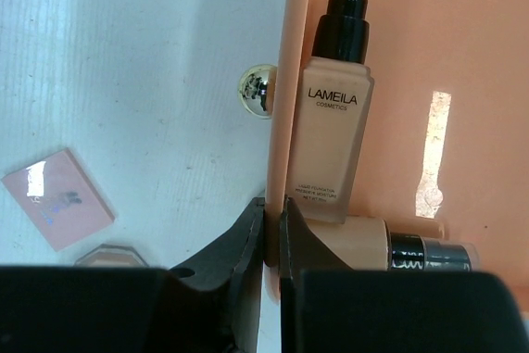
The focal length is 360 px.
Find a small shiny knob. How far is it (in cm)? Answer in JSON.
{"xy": [257, 82], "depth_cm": 14.8}
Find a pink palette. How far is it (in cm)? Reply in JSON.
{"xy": [53, 191], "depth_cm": 29.4}
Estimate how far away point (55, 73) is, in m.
0.281
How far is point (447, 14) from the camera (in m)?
0.162
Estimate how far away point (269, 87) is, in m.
0.145
